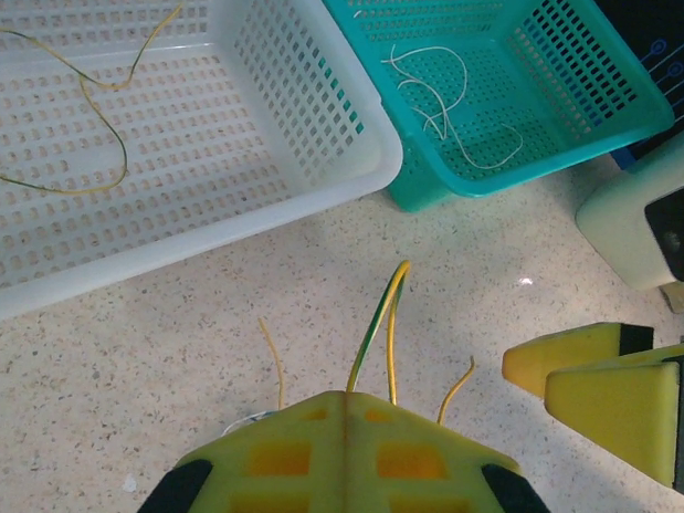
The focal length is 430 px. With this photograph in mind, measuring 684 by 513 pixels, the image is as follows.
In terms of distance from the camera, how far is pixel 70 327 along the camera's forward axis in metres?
0.28

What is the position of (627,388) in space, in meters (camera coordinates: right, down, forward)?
(0.085, 0.040, 0.128)

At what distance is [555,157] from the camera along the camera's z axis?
1.176ft

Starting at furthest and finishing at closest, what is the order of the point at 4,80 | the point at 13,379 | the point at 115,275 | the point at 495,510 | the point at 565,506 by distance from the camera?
the point at 565,506
the point at 4,80
the point at 13,379
the point at 115,275
the point at 495,510

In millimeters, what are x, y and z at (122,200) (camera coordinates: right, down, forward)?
(-164, -42, 318)

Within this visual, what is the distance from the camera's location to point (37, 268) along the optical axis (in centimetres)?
28.0

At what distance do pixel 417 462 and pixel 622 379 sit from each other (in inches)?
3.67

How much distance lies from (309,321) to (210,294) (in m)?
0.08

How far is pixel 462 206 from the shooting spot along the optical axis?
44.4cm

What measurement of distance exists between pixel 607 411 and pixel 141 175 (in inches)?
12.95

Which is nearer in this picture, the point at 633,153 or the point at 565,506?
the point at 565,506

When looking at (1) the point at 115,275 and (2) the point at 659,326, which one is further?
(2) the point at 659,326

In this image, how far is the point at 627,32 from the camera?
575mm

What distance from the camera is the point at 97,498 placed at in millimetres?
251

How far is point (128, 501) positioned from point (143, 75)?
325 mm

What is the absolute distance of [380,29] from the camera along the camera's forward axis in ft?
1.53

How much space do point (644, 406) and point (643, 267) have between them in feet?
1.36

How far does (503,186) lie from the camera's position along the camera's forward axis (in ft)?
1.05

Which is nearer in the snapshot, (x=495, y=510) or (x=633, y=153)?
(x=495, y=510)

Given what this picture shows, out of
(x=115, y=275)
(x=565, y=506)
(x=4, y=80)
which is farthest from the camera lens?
(x=565, y=506)

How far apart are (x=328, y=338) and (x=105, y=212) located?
19.1cm

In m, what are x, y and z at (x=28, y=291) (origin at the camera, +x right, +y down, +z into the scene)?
(-0.138, 0.015, 0.187)

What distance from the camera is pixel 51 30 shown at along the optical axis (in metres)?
0.33
